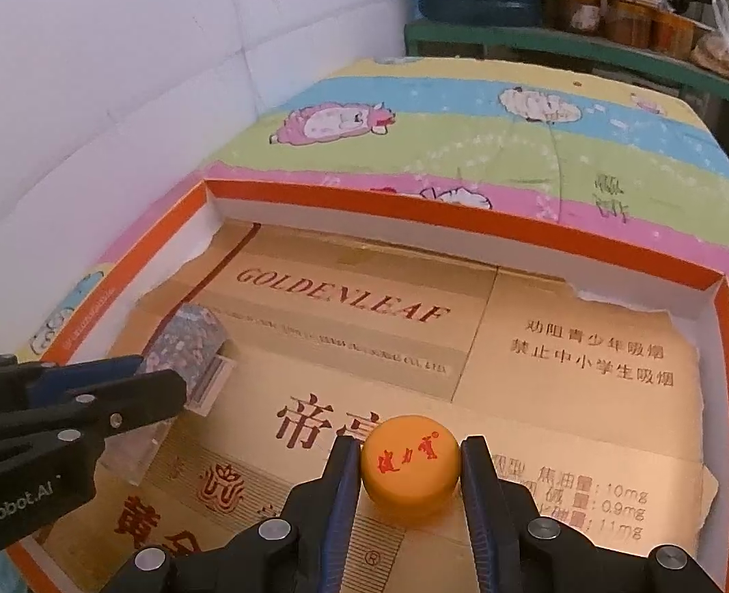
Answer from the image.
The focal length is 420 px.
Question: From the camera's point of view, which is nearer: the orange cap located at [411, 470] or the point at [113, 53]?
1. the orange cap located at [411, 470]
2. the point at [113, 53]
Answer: 1.

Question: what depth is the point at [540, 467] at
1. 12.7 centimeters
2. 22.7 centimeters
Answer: 1.

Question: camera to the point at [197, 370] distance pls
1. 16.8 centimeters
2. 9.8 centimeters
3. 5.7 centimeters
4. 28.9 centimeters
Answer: 1.

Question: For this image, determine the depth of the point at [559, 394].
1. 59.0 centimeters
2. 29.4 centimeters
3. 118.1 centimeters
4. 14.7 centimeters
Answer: 4.

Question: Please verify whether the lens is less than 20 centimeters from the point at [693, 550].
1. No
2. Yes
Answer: 2.

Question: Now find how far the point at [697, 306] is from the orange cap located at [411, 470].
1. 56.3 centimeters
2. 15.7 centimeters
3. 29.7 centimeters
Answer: 2.

